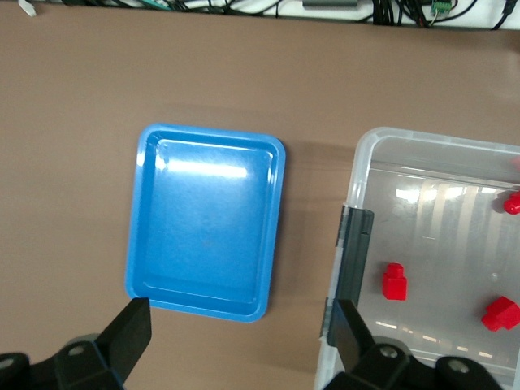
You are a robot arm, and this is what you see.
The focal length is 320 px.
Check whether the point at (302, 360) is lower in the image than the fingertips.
Yes
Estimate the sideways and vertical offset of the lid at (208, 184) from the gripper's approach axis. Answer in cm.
Left by 9.0 centimetres, up by 5.1 centimetres
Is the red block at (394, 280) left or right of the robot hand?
Right
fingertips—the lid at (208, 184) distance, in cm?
43.4 centimetres
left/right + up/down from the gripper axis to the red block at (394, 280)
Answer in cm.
Right by 22.7 centimetres, down by 10.4 centimetres
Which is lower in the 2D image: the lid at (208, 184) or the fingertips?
The fingertips
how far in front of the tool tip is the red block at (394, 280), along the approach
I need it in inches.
13.6 inches
